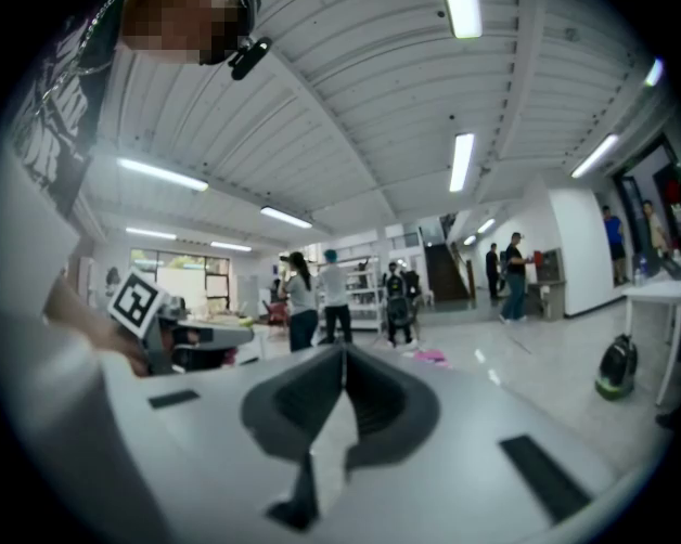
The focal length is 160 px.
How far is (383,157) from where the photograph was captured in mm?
1986

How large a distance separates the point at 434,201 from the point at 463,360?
327.5cm

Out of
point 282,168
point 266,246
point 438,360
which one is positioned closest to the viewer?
point 438,360

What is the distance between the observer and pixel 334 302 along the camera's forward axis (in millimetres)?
2230

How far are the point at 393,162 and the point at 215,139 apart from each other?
239.7cm

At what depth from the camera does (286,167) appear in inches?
80.87

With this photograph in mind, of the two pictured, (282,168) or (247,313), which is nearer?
(282,168)

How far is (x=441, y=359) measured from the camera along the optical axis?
711mm

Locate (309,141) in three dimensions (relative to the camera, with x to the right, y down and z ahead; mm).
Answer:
(-390, -1596, 1642)

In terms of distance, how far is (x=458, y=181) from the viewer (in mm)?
1816

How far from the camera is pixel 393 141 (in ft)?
5.477

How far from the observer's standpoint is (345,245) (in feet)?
17.637

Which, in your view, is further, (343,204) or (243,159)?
(343,204)

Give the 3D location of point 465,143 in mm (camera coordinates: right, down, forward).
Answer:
(1308, -1339, 1147)

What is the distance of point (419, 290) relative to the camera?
4.510 meters

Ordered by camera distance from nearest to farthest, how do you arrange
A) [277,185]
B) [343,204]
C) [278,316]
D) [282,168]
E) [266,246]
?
1. [282,168]
2. [277,185]
3. [343,204]
4. [278,316]
5. [266,246]

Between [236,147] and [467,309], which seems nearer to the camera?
[236,147]

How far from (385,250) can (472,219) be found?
2.898 metres

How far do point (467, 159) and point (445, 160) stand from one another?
0.705m

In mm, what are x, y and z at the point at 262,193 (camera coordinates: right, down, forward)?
(-1405, -1405, 2594)

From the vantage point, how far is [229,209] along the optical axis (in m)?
2.920

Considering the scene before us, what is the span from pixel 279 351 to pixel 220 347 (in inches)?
125.37

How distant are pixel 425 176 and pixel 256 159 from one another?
263.2cm
